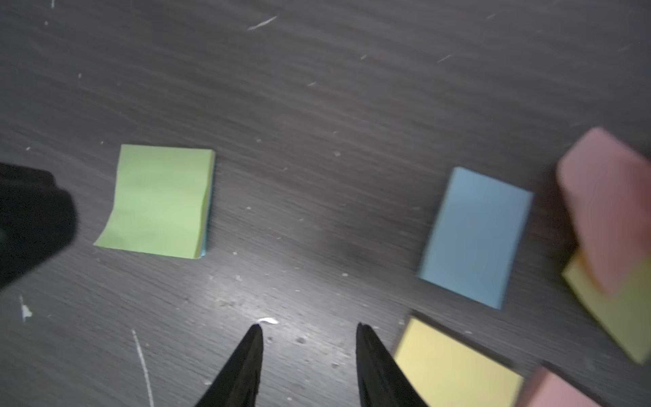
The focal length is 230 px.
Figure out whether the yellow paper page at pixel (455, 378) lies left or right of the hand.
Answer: right
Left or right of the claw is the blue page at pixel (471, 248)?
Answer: right
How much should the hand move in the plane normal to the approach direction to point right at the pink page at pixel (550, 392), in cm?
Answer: right by 15.2 centimetres, then down by 7.8 centimetres
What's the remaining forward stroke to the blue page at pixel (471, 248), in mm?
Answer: 64 millimetres
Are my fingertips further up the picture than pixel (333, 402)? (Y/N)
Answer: Y
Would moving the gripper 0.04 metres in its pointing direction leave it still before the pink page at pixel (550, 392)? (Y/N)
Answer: N
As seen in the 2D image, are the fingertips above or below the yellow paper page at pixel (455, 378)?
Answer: above
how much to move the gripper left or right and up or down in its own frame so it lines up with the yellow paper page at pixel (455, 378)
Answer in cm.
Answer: right by 9.3 centimetres, then down by 7.4 centimetres
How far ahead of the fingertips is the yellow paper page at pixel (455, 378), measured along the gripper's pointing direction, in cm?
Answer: 2.5 centimetres
